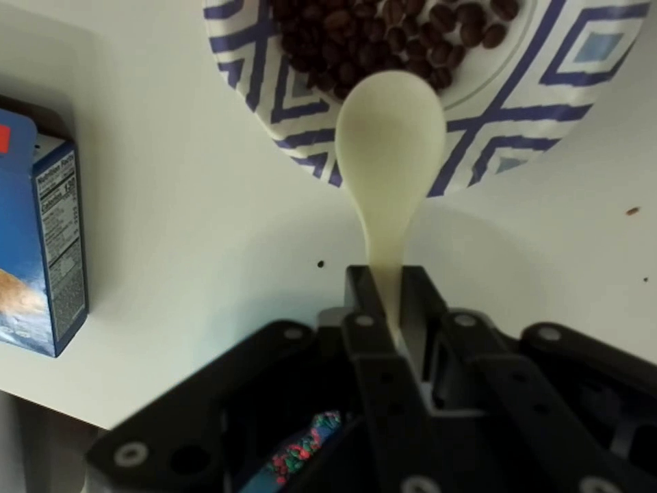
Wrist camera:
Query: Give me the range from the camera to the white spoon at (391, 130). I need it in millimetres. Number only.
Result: 163
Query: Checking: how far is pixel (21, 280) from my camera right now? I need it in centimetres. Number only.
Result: 27.8
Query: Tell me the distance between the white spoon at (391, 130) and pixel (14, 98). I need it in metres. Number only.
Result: 0.213
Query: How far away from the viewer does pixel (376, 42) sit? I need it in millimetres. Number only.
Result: 211
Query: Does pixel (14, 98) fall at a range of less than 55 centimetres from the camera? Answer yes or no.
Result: yes
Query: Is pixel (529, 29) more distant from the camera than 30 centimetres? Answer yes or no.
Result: no
